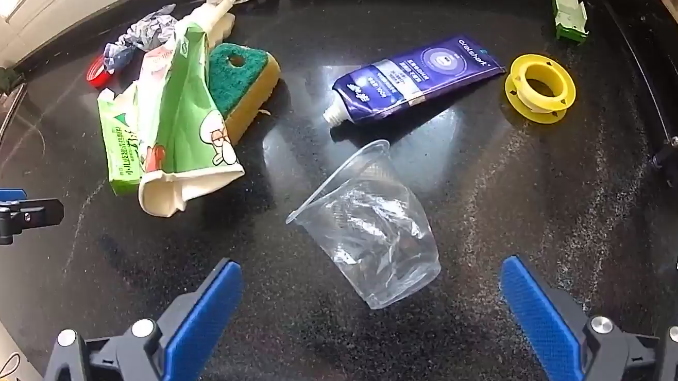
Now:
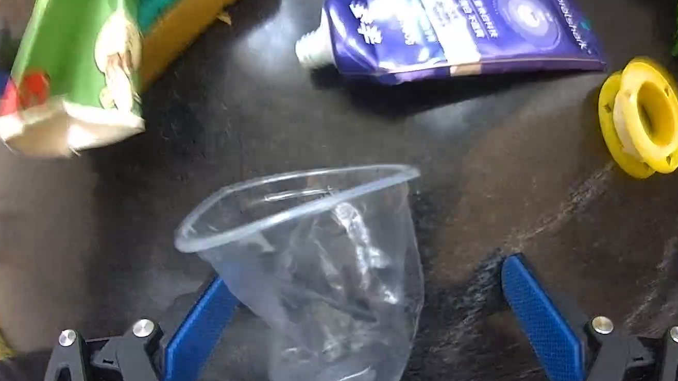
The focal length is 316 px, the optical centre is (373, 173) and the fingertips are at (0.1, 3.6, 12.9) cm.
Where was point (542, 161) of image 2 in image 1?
[481, 136]
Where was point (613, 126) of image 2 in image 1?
[520, 101]
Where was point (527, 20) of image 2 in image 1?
[443, 63]
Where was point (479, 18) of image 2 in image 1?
[416, 72]
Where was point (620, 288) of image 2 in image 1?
[571, 191]
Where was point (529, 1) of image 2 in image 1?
[442, 51]
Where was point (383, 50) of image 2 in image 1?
[372, 103]
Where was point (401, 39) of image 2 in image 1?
[378, 96]
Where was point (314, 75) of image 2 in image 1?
[334, 133]
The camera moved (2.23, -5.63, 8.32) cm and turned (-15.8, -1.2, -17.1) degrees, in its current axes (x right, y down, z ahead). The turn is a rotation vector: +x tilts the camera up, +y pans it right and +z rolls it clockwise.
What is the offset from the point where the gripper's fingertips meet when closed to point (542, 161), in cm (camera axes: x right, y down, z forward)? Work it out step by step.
In image 1: (481, 136)
Lens distortion: large, but it has little effect on this depth
With the camera's turn undone = (481, 136) rotated by (15.8, 1.2, 17.1) degrees = (515, 81)
Shift in y = 81 − 161 = -80 px
Pixels from centre = 81 − 173 = -92 px
Depth = (focal length × move down − pixels from centre × move ahead) / shift = (316 × (-5.63) − (-92) × 8.32) / (-80) = (-1779.08 − (-765.44)) / (-80) = -1013.64 / (-80) = 12.7 cm
Right of the camera ≈ 7.5 cm
Down from the camera ≈ -0.5 cm
Offset = (right, down, depth) − fingertips = (7.5, -0.5, 12.7) − (0.1, 3.6, 12.9) = (7.4, -4.1, -0.2) cm
Is that point where the fingertips would close? no
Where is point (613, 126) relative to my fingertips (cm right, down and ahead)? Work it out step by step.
In image 1: (520, 101)
Lens distortion: large, but it has little effect on this depth
With the camera's turn undone = (520, 101) rotated by (15.8, 1.2, 17.1) degrees = (571, 56)
Shift in y = 56 − 126 = -70 px
Pixels from centre = 56 − 173 = -117 px
Depth = (focal length × move down − pixels from centre × move ahead) / shift = (316 × (-5.63) − (-117) × 8.32) / (-70) = (-1779.08 − (-973.44)) / (-70) = -805.64 / (-70) = 11.5 cm
Right of the camera ≈ 11.2 cm
Down from the camera ≈ -2.2 cm
Offset = (right, down, depth) − fingertips = (11.2, -2.2, 11.5) − (0.1, 3.6, 12.9) = (11.1, -5.8, -1.4) cm
Is that point where the fingertips would close? no
